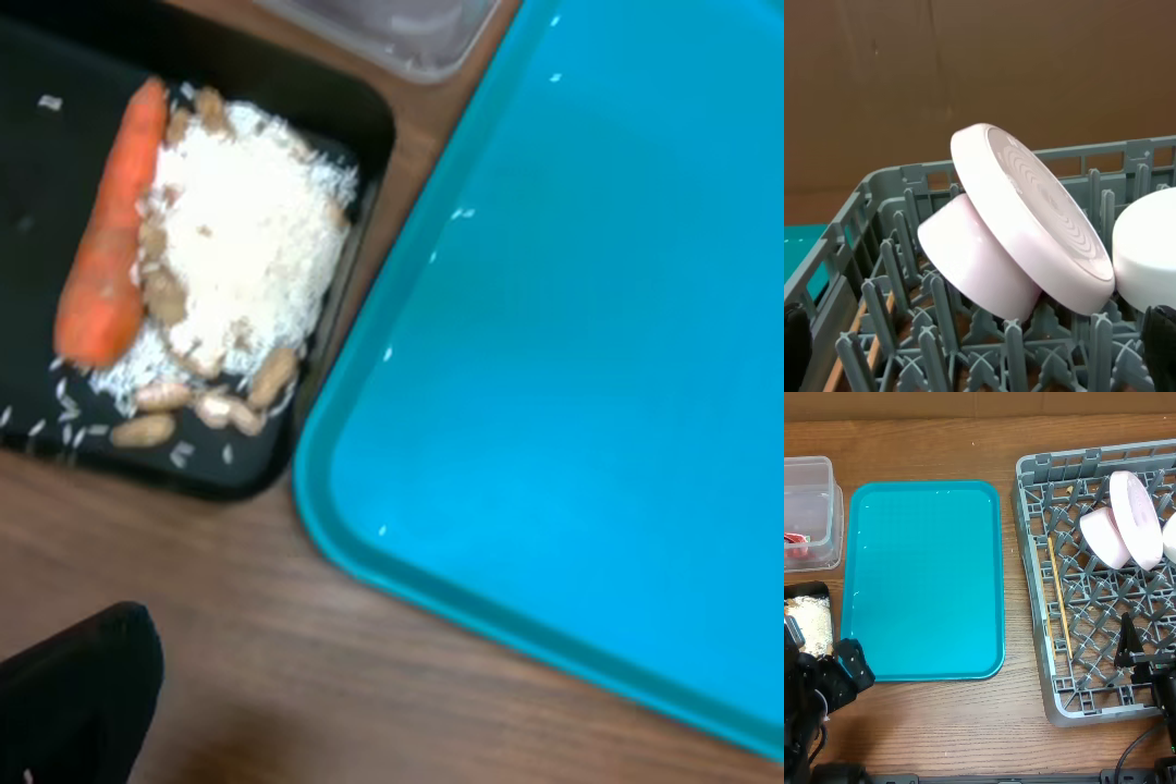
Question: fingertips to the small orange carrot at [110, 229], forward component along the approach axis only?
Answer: 19.9 cm

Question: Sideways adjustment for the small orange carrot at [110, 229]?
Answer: 14.9 cm left

